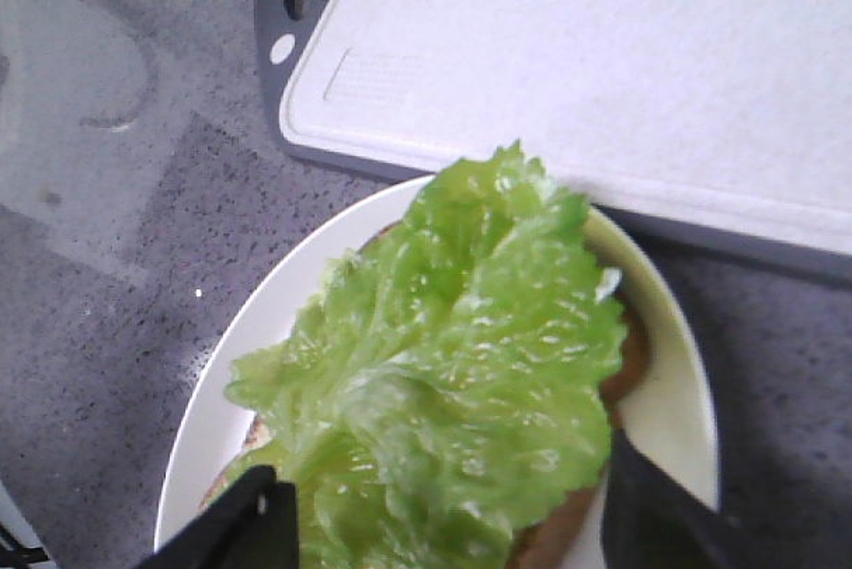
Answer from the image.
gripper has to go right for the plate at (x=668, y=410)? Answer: Yes.
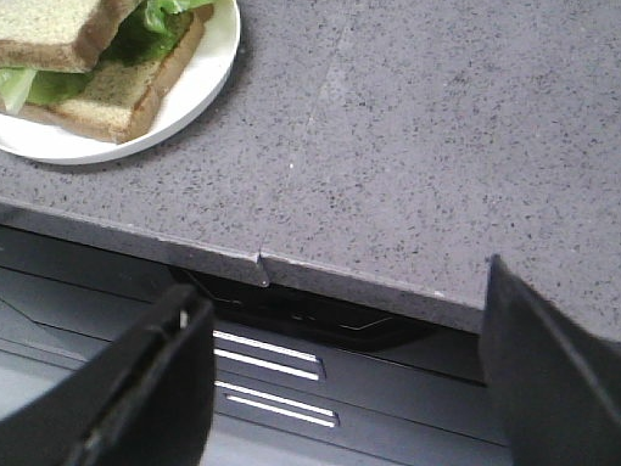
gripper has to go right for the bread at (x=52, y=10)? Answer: No.
